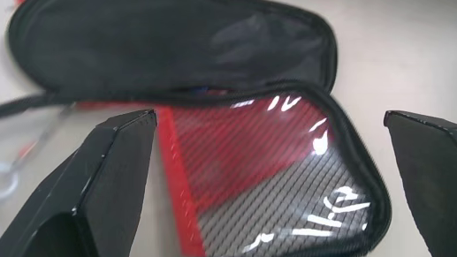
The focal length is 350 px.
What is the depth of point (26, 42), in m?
0.273
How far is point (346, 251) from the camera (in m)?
0.172
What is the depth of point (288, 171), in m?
0.202
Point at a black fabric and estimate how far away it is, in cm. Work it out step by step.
Pixel: (126, 28)
Edges: (9, 30), (331, 30)
Apparent span = 331 − 9 = 322 px
True span ≈ 26.4 cm
Depth = focal length × true span / apparent span = 350 × 26.4 / 322 = 28.7 cm
